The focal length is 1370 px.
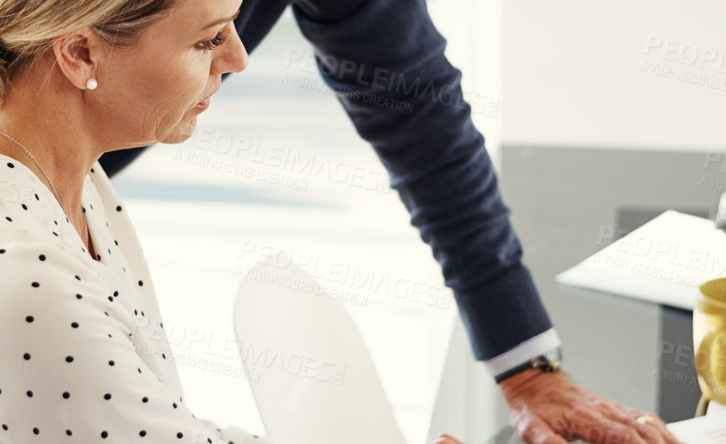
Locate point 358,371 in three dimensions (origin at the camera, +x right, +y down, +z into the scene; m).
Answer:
(-0.01, 0.18, 1.66)

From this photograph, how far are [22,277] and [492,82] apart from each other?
2016mm

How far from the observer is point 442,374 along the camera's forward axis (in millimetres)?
1582

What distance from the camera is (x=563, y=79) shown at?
2781 mm

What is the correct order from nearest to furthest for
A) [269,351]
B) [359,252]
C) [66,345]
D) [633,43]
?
[66,345] → [269,351] → [633,43] → [359,252]

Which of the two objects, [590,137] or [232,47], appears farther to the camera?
[590,137]

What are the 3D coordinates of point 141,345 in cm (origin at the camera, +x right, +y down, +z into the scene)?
(-17, 10, 108)

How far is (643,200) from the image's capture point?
199 centimetres

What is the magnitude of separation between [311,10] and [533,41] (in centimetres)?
120

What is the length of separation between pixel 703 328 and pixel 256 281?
1.61 ft

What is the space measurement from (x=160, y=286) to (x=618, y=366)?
2.16 metres

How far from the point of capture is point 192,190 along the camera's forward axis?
12.1 ft

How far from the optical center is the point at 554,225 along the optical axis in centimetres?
190

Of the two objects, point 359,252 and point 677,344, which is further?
point 359,252

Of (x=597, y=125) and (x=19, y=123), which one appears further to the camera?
(x=597, y=125)

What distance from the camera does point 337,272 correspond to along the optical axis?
3437 millimetres

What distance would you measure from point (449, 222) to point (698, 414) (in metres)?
0.37

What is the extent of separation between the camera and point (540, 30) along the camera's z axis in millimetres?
2751

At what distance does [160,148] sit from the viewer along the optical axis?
360cm

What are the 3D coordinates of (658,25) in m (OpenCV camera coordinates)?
(0.58, -0.39, 2.70)

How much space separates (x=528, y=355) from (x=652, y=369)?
14cm

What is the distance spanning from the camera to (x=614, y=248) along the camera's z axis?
1.81m

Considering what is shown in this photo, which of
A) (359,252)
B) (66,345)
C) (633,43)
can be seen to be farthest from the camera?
(359,252)
